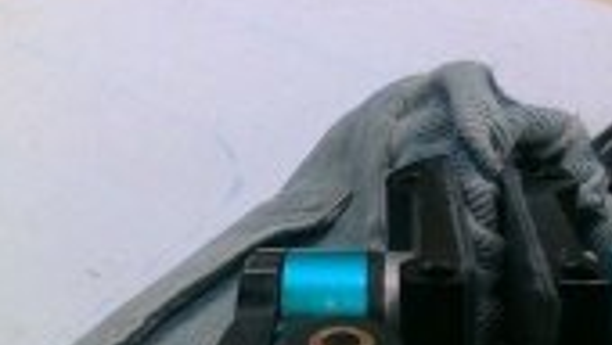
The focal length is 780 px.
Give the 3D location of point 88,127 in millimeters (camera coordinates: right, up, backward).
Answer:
(-84, 17, -323)

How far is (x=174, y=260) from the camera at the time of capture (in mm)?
263

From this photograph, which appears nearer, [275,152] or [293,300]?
[293,300]

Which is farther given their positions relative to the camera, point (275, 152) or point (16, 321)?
point (275, 152)

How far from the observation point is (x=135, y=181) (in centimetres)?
29.5

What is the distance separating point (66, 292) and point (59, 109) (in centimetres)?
10.3

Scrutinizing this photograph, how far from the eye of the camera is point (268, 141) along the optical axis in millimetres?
309

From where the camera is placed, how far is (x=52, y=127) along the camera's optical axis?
0.324m

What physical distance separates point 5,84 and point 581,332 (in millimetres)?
313

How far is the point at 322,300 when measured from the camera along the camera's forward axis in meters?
0.088

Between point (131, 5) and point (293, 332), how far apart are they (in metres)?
0.350

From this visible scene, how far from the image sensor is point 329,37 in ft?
1.211

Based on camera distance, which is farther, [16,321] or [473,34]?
[473,34]

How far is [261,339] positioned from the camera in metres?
0.085

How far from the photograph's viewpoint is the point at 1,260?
0.268 meters

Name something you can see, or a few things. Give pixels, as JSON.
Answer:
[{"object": "denim", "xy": [477, 106]}]

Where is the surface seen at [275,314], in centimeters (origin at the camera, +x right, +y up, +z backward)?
(-0.3, -1.6, -8.8)
